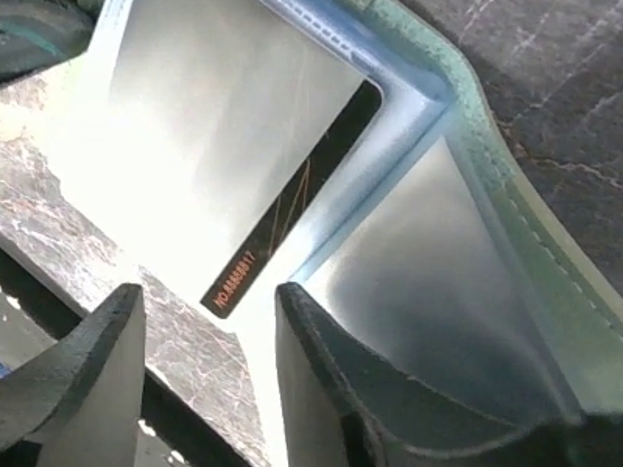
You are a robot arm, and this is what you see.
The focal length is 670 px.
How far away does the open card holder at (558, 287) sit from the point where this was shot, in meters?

0.131

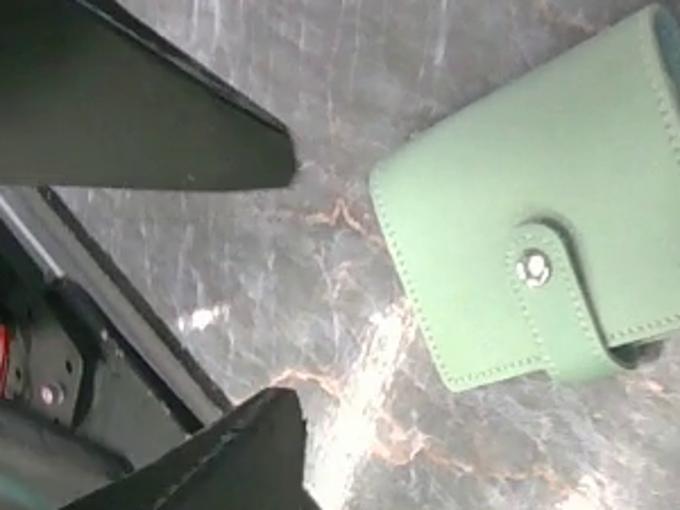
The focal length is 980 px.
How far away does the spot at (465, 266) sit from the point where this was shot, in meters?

0.278

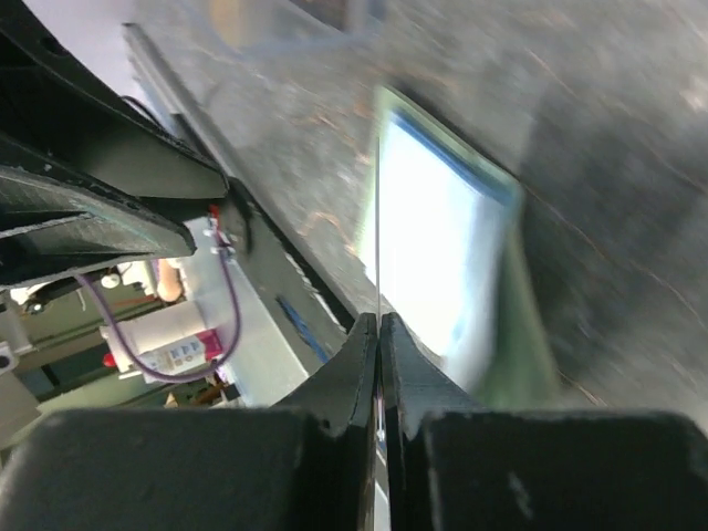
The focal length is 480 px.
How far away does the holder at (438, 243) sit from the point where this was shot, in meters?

0.206

